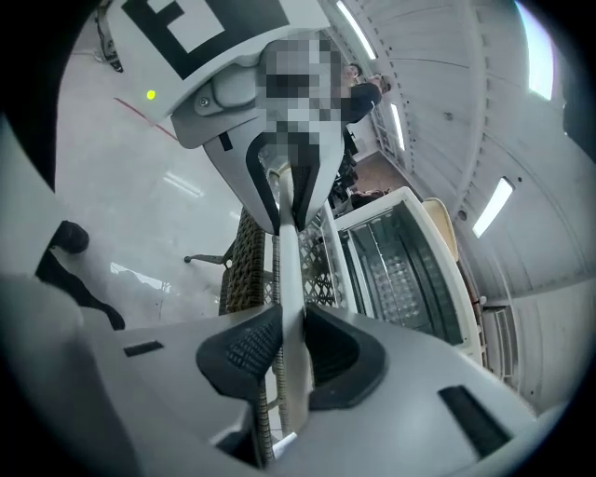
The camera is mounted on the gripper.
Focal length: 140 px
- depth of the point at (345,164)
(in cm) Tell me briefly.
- The distance between the lens and the point at (345,164) is 254.9 cm.
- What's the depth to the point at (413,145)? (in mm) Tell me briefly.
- The distance between the lens and the point at (413,145) is 2663 mm.
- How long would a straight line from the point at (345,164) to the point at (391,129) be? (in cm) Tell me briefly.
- From the point at (345,164) to the point at (391,129) it is 254.5 cm.
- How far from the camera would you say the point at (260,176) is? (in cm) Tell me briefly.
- The distance between the lens and the point at (260,176) is 11.5 cm.
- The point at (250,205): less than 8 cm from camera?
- nope
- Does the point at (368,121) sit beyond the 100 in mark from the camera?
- yep
